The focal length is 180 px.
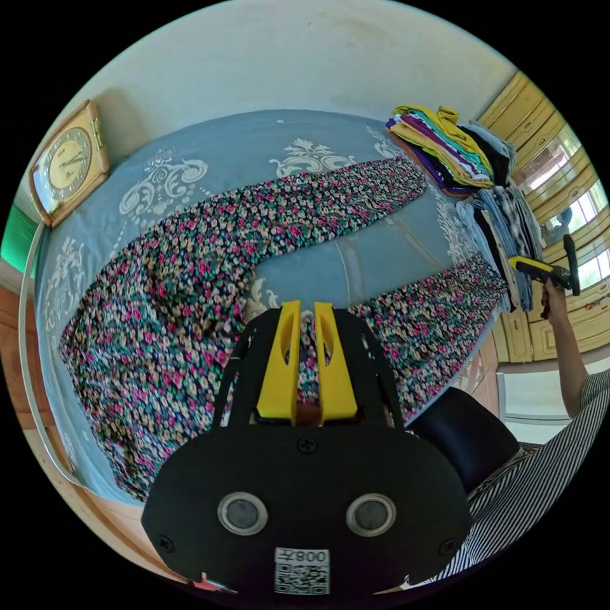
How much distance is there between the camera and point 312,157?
33.8 cm

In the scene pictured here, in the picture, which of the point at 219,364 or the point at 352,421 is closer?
the point at 352,421

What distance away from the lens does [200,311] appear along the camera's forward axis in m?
0.219

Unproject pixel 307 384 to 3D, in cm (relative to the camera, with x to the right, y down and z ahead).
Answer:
(-0.2, 9.9, 22.5)

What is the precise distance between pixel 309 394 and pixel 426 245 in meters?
0.391

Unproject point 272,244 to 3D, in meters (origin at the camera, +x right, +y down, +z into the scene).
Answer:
(-0.055, -0.100, 0.261)

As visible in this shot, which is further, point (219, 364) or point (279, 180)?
point (279, 180)

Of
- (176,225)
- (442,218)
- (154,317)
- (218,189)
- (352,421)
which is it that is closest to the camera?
(352,421)

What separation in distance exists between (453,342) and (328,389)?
13.89 inches

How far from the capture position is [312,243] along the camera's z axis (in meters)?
0.282

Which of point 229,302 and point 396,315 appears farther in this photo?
point 396,315

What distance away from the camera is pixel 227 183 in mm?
282

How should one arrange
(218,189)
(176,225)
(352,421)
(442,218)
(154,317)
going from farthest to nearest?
(442,218), (218,189), (176,225), (154,317), (352,421)

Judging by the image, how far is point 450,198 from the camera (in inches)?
17.14

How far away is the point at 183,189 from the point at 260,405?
421mm

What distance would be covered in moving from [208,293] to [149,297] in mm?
92

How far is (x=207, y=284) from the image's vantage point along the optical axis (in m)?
0.230

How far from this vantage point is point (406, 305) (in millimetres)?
285

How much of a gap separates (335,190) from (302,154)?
0.147 m

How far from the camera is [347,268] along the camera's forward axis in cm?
28.7

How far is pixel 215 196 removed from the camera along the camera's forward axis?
0.853ft

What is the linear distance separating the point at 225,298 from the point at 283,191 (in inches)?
8.80

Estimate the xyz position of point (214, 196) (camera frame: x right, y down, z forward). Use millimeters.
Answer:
(-178, -215, 269)
